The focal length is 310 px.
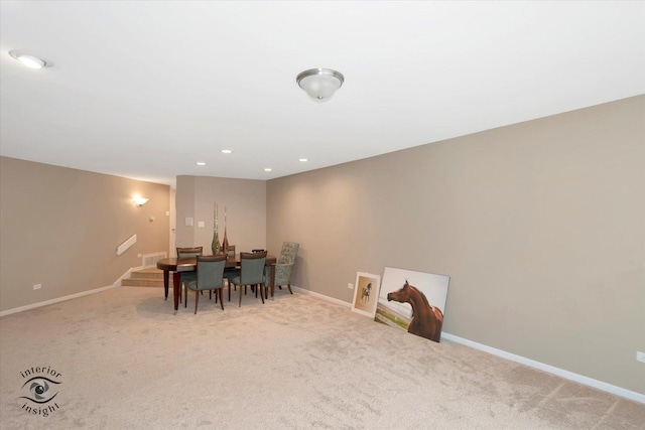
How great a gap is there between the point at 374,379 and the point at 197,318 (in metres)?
2.95

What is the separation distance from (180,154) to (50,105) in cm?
200

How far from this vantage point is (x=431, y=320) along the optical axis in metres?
3.90

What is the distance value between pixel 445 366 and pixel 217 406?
2.24 meters

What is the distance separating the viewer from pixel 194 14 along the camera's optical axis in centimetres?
153

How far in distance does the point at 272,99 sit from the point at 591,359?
369cm

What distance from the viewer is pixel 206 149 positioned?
4398mm

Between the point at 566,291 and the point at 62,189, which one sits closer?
the point at 566,291

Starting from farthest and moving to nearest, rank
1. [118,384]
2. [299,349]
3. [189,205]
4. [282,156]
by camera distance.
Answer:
[189,205] → [282,156] → [299,349] → [118,384]

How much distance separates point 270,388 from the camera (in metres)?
2.77

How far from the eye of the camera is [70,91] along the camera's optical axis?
2.44 metres

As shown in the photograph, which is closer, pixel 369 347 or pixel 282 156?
pixel 369 347

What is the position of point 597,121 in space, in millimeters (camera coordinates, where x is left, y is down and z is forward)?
(-2515, -858, 2820)

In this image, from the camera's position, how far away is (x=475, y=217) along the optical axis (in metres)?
3.68

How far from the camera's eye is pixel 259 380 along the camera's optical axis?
2.91 meters

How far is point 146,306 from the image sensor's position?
17.4 feet

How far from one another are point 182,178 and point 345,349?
210 inches

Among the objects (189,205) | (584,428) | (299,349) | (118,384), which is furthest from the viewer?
(189,205)

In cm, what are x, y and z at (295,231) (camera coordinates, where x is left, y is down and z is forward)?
(57, 35, 662)

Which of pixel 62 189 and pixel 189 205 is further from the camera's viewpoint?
pixel 189 205

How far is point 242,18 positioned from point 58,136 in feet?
11.5

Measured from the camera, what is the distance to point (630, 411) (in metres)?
2.44

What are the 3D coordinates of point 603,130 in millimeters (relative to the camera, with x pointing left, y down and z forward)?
(-2542, -767, 2789)
